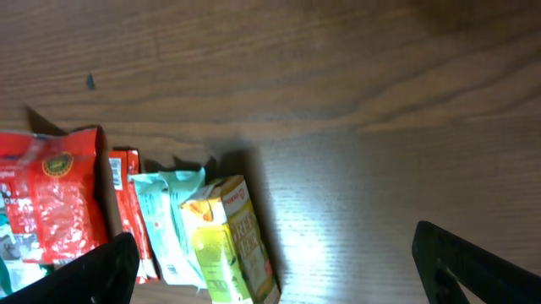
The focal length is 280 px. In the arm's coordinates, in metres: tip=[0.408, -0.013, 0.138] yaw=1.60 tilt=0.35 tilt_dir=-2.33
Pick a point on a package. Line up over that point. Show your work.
Package: pixel (218, 215)
Going straight down, the gripper lands at: (312, 161)
Error right in the image: about -0.065 m
Error up in the image: about -0.036 m
Image right, in the arm's axes = (cos(yaw), sin(yaw)) = (cos(1.60), sin(1.60)) = (-0.029, 1.000)
Image up, in the arm's axes = (-sin(yaw), cos(yaw)) = (-1.000, -0.029)
Move = error right * image right + error up * image up = -0.065 * (-0.029, 1.000) + (-0.036) * (-1.000, -0.029) = (0.038, -0.064) m
Goal = tip + move = (0.408, -0.013) + (0.038, -0.064) = (0.446, -0.077) m
Distance to move = sqrt(0.038^2 + (-0.064)^2) = 0.074 m
Lined up before moving (within 0.02 m)? 0.074 >= 0.02, so no
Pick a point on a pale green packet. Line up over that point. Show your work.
Pale green packet: pixel (170, 241)
Going straight down, the gripper lands at: (312, 161)
Error right in the image: about -0.127 m
Error up in the image: about -0.080 m
Image right, in the arm's axes = (cos(yaw), sin(yaw)) = (cos(1.60), sin(1.60)) = (-0.029, 1.000)
Image up, in the arm's axes = (-sin(yaw), cos(yaw)) = (-1.000, -0.029)
Move = error right * image right + error up * image up = -0.127 * (-0.029, 1.000) + (-0.080) * (-1.000, -0.029) = (0.084, -0.125) m
Goal = tip + move = (0.408, -0.013) + (0.084, -0.125) = (0.492, -0.138) m
Distance to move = sqrt(0.084^2 + (-0.125)^2) = 0.151 m
Lined up before moving (within 0.02 m)? 0.151 >= 0.02, so no
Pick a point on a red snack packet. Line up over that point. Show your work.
Red snack packet: pixel (53, 212)
Going straight down, the gripper lands at: (312, 161)
Error right in the image: about -0.258 m
Error up in the image: about -0.062 m
Image right, in the arm's axes = (cos(yaw), sin(yaw)) = (cos(1.60), sin(1.60)) = (-0.029, 1.000)
Image up, in the arm's axes = (-sin(yaw), cos(yaw)) = (-1.000, -0.029)
Move = error right * image right + error up * image up = -0.258 * (-0.029, 1.000) + (-0.062) * (-1.000, -0.029) = (0.069, -0.256) m
Goal = tip + move = (0.408, -0.013) + (0.069, -0.256) = (0.477, -0.269) m
Distance to move = sqrt(0.069^2 + (-0.256)^2) = 0.265 m
Lined up before moving (within 0.02 m)? 0.265 >= 0.02, so no
